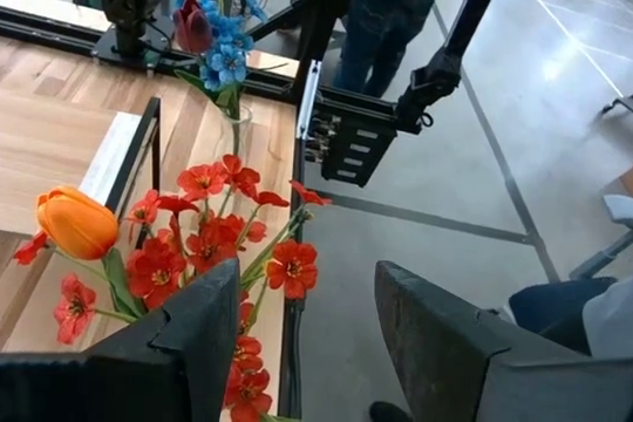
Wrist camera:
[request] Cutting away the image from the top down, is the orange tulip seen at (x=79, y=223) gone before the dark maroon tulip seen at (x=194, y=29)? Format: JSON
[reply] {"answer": "no"}
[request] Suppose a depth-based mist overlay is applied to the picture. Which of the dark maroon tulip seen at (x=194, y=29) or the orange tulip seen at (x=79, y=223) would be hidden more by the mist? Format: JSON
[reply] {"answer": "the dark maroon tulip"}
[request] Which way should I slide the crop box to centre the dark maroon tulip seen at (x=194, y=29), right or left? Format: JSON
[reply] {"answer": "left"}
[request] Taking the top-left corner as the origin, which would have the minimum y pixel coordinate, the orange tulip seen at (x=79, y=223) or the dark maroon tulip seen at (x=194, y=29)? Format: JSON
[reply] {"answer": "the dark maroon tulip"}
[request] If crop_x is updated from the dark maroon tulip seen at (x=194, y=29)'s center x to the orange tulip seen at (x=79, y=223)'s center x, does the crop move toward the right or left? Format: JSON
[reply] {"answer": "left"}
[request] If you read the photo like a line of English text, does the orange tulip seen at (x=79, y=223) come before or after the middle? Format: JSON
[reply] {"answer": "before"}
